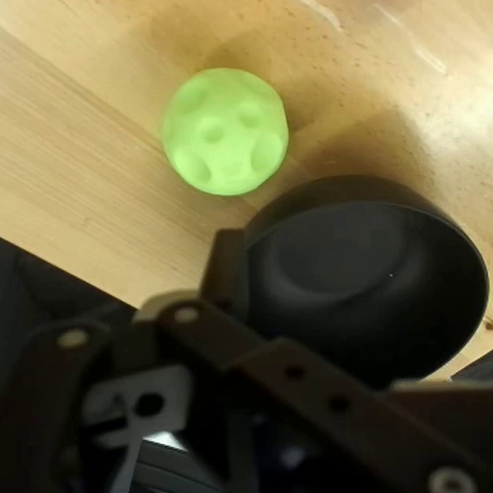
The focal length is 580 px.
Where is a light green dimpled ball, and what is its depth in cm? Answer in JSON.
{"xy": [225, 132], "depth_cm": 27.7}
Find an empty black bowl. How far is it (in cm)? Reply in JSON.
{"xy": [360, 261], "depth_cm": 40.3}
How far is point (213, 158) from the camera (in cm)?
28.0
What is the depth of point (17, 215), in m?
0.359
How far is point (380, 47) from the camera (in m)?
0.316
